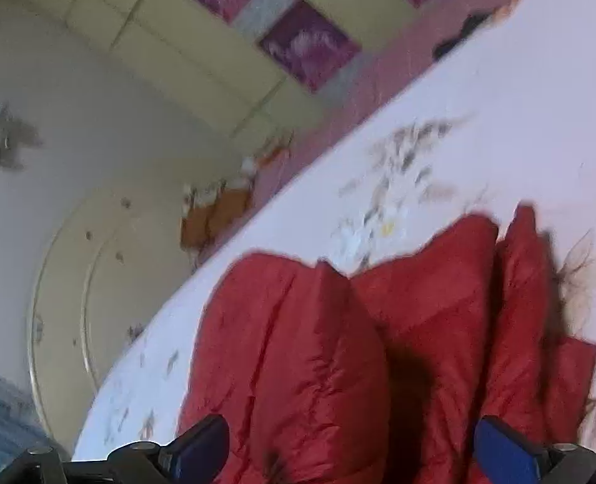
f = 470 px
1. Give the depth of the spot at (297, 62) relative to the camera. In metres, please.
It's roughly 2.46 m from the lens.
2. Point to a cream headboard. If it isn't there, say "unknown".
(103, 278)
